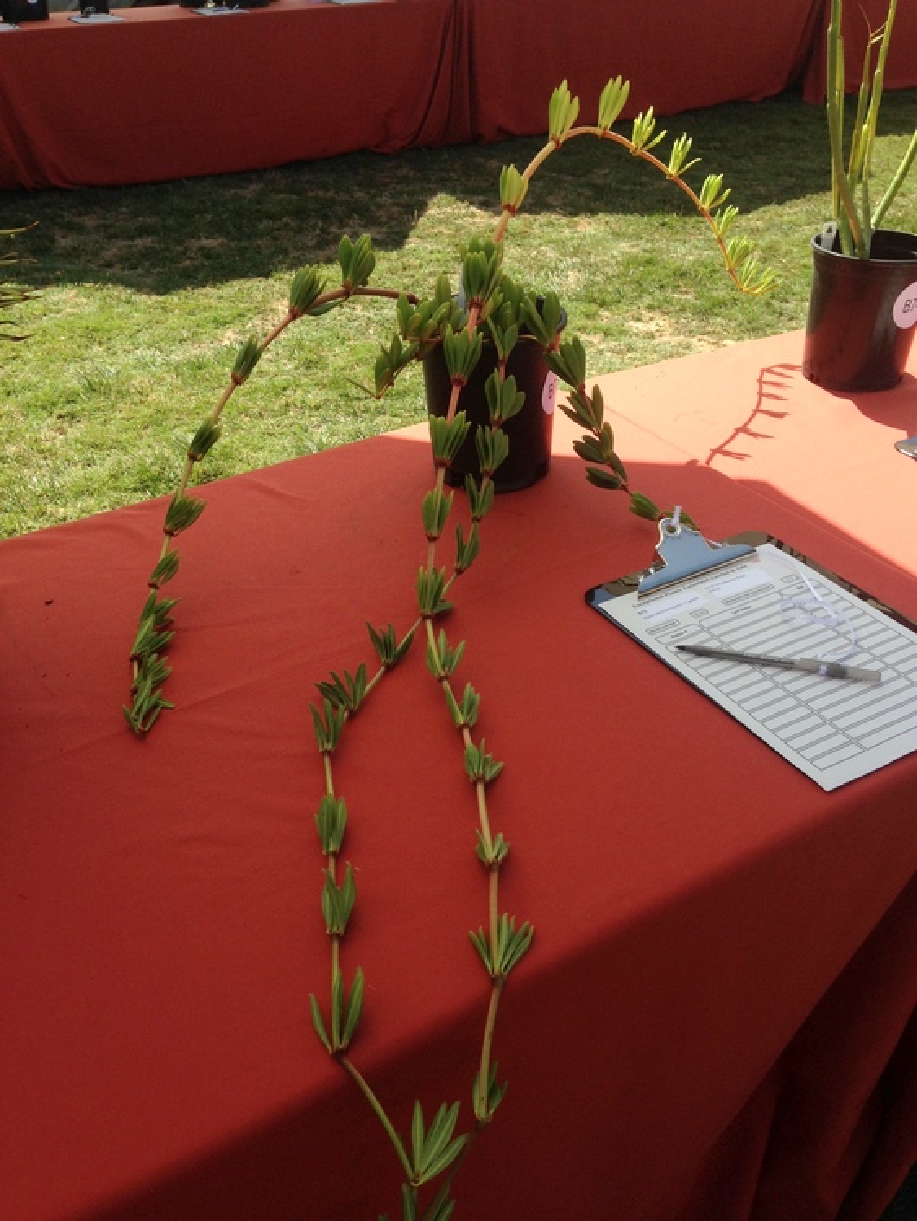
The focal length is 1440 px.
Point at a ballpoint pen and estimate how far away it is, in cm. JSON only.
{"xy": [789, 663], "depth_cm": 108.4}
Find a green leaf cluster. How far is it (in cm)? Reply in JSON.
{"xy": [339, 1013], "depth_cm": 85.3}
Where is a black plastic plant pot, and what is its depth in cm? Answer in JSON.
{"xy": [515, 428], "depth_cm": 128.5}
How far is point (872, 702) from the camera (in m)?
1.051
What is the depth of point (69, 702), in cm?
108.8
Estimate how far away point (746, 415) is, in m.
1.480
